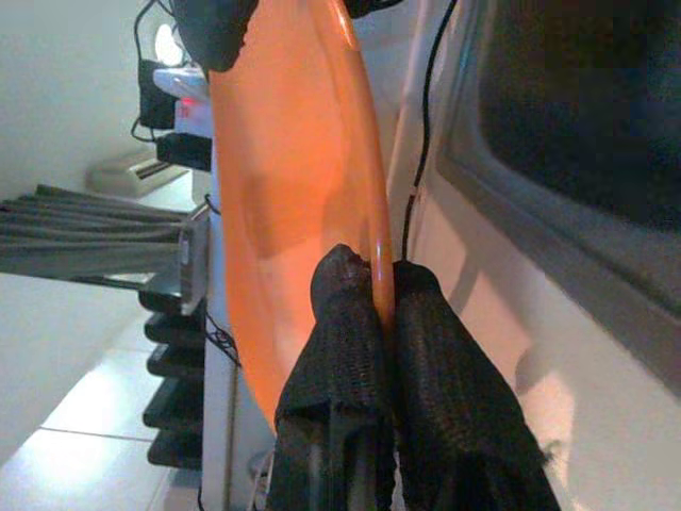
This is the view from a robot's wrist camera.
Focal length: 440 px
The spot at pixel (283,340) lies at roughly 21.5 centimetres from the camera.
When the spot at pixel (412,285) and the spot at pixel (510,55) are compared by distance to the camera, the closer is the spot at pixel (412,285).
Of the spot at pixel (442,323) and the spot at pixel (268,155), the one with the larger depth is the spot at pixel (268,155).
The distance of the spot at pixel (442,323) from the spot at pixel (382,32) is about 42.1 centimetres.
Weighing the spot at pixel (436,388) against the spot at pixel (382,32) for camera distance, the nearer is the spot at pixel (436,388).
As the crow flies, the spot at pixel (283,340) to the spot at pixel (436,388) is 16.1 centimetres.
